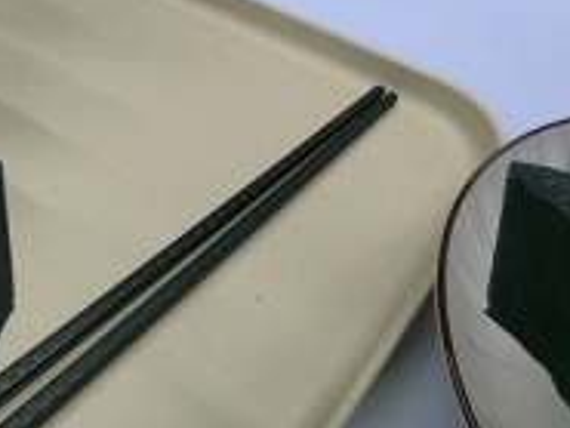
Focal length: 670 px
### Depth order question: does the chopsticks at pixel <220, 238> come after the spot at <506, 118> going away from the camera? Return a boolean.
false

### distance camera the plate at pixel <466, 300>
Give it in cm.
16.2cm

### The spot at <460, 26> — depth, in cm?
29.5cm

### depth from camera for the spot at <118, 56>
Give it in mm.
246mm

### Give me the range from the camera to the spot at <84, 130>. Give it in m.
0.217m

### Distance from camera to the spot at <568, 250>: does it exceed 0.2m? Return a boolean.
false

